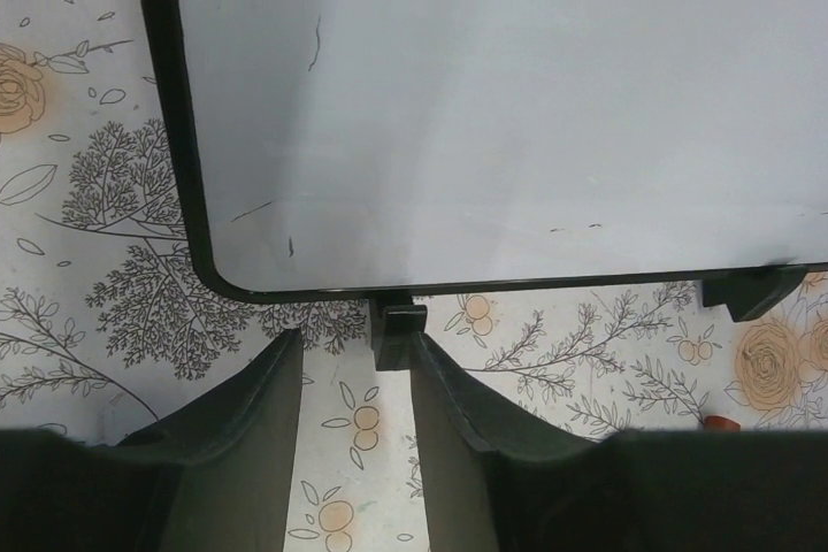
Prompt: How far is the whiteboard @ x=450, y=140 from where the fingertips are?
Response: approx. 67 millimetres

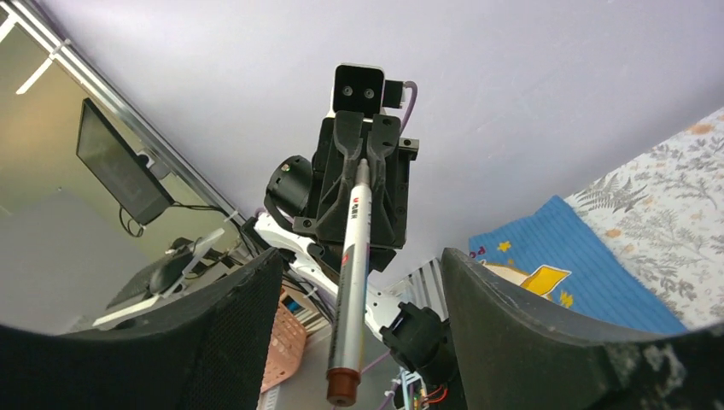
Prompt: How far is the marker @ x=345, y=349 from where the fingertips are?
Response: approx. 47 millimetres

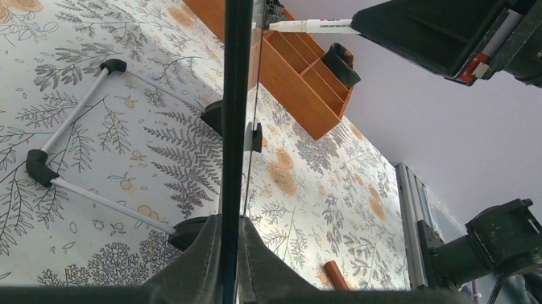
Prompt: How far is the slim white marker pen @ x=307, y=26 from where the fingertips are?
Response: approx. 205 millimetres

